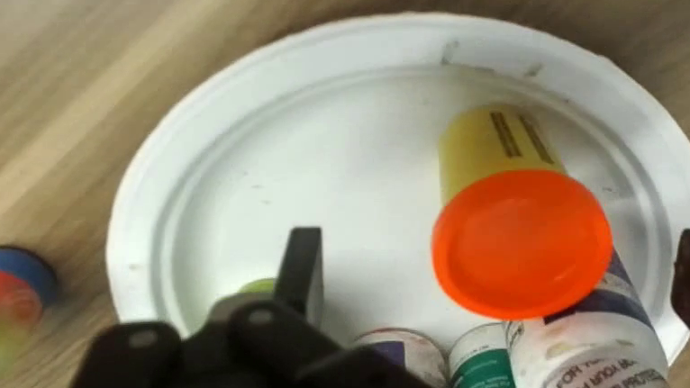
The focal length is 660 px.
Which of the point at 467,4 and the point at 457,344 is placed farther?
the point at 457,344

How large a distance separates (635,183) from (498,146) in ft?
0.20

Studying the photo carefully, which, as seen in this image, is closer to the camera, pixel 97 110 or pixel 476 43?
pixel 476 43

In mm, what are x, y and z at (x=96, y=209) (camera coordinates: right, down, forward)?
(-92, 5, 251)

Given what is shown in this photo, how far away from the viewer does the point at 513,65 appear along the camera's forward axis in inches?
7.64

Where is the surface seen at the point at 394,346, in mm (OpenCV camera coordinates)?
(21, 63, 277)

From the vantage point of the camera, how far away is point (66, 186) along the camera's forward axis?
246mm

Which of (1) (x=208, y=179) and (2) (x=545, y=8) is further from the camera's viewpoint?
(1) (x=208, y=179)

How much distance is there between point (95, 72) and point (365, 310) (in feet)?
0.45

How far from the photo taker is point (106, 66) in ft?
0.72

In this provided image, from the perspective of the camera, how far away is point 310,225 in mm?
250

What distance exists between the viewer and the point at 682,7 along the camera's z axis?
0.657 feet

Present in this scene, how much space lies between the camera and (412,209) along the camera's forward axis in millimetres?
245

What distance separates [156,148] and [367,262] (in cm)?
9.3

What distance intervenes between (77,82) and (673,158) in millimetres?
197

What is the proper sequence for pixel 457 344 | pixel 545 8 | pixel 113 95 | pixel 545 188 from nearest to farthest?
pixel 545 188 → pixel 545 8 → pixel 113 95 → pixel 457 344

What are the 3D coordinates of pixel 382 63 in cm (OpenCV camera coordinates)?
(1.1, -3.9, 19.4)

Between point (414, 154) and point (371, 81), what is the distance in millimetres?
38

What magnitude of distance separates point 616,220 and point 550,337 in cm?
6.6

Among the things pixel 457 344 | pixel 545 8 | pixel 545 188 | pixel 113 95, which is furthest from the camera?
pixel 457 344

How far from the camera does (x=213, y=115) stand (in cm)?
20.6

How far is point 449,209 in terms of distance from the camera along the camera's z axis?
0.604ft

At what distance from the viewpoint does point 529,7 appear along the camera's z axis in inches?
7.95
